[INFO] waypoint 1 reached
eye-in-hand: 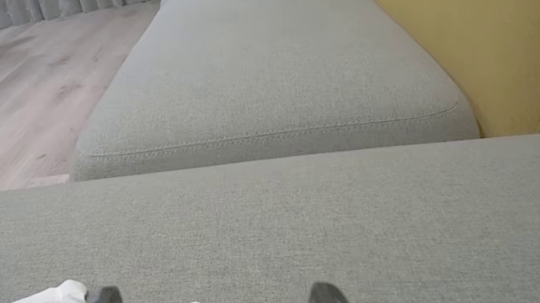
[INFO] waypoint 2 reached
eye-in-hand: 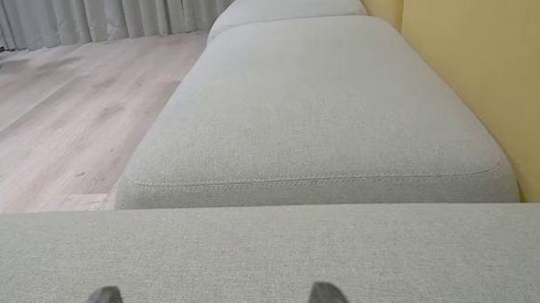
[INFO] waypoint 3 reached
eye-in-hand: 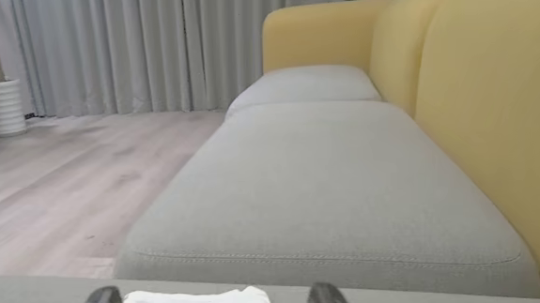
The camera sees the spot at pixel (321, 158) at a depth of 90.2 cm.
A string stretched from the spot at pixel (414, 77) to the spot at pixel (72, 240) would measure 123.9 cm.
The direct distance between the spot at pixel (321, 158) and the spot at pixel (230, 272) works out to 38.4 cm.
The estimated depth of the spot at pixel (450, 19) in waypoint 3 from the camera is 128.8 cm.
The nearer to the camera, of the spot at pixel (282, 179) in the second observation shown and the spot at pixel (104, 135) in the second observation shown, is the spot at pixel (282, 179) in the second observation shown.
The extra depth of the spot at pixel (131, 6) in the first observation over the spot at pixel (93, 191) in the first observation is 310.4 cm.
